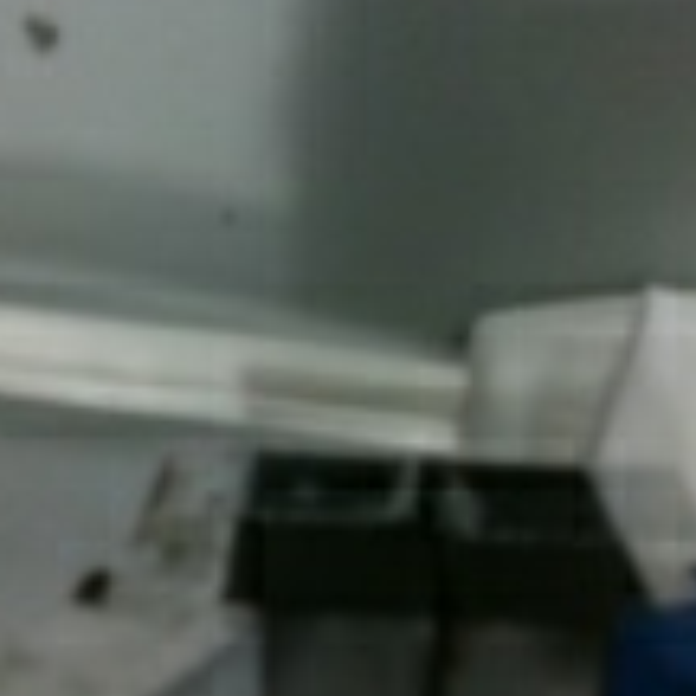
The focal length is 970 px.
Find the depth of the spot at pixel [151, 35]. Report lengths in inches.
The camera is 2.7 in from the spot at pixel [151, 35].
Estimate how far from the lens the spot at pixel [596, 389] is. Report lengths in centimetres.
About 6.5 cm.
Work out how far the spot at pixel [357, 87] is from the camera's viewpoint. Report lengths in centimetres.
Roughly 7.1 cm.
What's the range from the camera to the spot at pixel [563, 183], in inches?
Roughly 2.9 in from the viewpoint.
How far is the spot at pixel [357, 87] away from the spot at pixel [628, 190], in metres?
About 0.021 m.
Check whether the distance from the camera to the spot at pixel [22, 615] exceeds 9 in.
no
